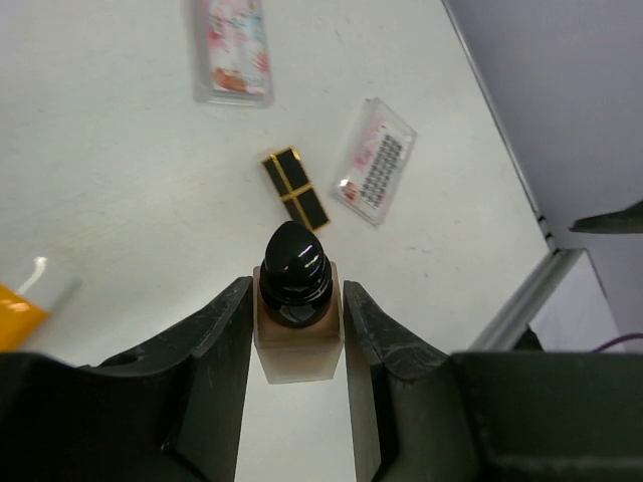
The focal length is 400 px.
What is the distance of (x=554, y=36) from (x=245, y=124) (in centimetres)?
41.4

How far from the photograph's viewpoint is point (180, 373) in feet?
0.23

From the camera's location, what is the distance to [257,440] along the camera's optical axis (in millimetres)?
314

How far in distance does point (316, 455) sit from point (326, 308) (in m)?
0.26

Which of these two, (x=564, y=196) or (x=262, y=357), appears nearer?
(x=262, y=357)

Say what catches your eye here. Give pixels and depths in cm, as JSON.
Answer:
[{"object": "bottle", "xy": [296, 342], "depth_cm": 13.6}, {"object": "lipstick", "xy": [296, 187], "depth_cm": 32.9}]

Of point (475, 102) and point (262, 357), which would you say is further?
point (475, 102)

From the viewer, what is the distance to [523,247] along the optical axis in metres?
0.53

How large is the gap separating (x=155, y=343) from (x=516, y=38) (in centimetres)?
59.5

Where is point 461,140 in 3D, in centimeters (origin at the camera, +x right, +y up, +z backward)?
(18.0, 12.8, -47.9)

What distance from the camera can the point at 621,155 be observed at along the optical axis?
19.63 inches

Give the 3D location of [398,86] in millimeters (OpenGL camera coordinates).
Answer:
(93, 174, -432)

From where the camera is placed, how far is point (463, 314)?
45.3 centimetres

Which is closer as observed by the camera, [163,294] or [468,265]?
[163,294]

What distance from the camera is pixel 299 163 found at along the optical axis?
1.088 ft

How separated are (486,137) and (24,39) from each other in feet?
1.58

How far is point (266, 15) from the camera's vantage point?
354 millimetres

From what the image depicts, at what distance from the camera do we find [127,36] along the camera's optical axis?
29.1cm
